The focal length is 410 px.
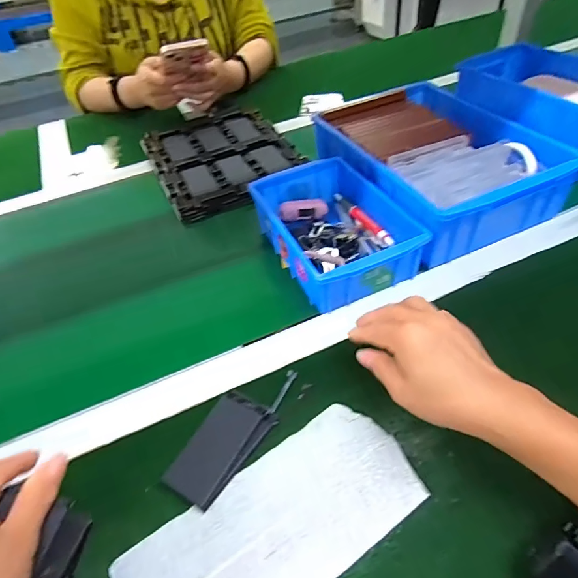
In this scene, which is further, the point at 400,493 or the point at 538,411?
the point at 400,493

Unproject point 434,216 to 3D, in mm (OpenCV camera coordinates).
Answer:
(148, -73, 419)

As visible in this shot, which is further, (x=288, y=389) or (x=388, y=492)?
(x=288, y=389)

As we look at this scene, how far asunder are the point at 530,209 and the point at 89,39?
858mm

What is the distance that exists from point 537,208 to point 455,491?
13.62 inches

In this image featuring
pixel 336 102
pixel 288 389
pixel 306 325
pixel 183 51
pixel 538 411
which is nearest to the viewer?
pixel 538 411

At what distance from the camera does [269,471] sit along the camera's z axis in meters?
0.33

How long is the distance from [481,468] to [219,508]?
0.660 feet

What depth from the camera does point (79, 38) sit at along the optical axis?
81.7cm

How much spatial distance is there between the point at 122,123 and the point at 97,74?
0.438ft

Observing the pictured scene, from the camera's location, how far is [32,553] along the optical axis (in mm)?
252

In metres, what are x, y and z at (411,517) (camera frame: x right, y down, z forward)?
(0.088, 0.163, 0.297)

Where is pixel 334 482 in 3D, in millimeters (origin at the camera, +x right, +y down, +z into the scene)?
(35, 149, 320)

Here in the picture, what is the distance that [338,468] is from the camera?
32.6 centimetres

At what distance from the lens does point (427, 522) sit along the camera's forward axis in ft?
0.96

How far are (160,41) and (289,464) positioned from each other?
0.88m

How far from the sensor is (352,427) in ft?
1.14

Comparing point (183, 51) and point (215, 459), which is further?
point (183, 51)

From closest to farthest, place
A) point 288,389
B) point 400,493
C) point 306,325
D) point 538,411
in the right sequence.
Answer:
point 538,411, point 400,493, point 288,389, point 306,325

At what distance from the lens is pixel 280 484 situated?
32.3 centimetres

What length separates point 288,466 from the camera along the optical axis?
33.1 cm

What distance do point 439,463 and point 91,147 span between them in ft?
2.45

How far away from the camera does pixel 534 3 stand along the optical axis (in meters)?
0.78
